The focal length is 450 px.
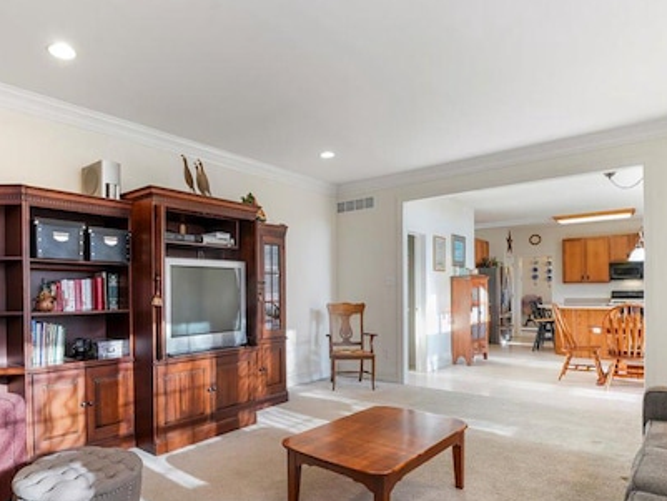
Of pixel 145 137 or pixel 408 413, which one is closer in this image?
pixel 408 413

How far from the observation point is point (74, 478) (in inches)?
70.2

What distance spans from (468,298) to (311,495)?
5522 mm

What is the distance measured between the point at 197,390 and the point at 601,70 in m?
3.64

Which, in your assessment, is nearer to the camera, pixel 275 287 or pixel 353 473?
pixel 353 473

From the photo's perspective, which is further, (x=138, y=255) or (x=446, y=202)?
(x=446, y=202)

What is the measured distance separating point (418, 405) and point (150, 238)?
10.3 ft

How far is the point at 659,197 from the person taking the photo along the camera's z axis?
4.40 metres

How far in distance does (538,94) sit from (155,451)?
387 cm

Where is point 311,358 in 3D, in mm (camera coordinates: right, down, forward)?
(-309, 1436, 5762)

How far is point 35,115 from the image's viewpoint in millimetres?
3156

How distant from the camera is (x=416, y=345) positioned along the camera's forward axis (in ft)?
21.7

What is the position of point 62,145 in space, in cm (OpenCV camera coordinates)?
(-212, -81, 331)

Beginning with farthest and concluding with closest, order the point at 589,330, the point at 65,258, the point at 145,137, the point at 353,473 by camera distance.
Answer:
the point at 589,330 > the point at 145,137 > the point at 65,258 > the point at 353,473

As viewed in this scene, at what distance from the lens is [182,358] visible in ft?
10.8

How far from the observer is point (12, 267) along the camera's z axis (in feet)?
9.21

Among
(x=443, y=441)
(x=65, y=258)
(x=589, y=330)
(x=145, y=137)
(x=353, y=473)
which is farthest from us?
(x=589, y=330)

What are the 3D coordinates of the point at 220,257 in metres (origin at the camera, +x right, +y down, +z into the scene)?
(-1.11, 0.07, 4.22)

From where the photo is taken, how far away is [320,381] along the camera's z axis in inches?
224

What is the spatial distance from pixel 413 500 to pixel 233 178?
3.58 metres

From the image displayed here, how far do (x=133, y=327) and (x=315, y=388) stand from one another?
2.62m

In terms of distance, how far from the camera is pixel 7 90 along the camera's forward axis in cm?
296

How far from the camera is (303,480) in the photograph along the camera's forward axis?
8.81 feet
